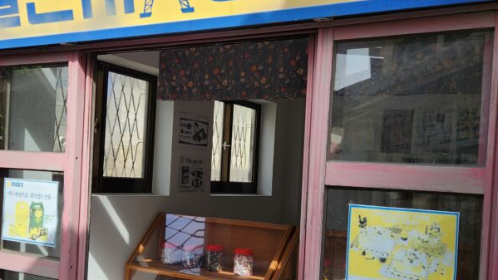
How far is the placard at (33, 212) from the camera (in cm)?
279.7
